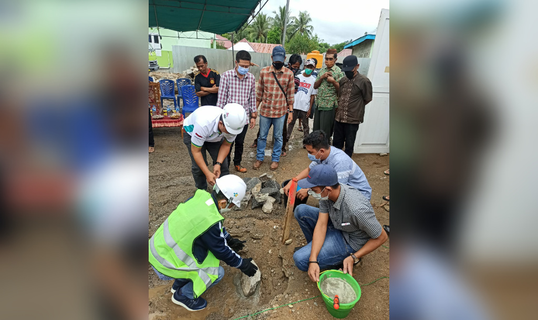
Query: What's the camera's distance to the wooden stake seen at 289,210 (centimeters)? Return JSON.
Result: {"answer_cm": 306.8}
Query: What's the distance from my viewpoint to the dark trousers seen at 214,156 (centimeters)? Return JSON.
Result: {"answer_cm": 359.3}
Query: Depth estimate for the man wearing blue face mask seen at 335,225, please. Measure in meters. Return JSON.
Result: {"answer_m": 2.637}
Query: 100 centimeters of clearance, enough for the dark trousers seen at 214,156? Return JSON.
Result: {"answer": true}
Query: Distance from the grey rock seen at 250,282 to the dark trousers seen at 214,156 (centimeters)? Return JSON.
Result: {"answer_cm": 156.0}
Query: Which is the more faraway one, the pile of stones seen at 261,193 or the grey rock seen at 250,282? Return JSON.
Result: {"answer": "pile of stones"}
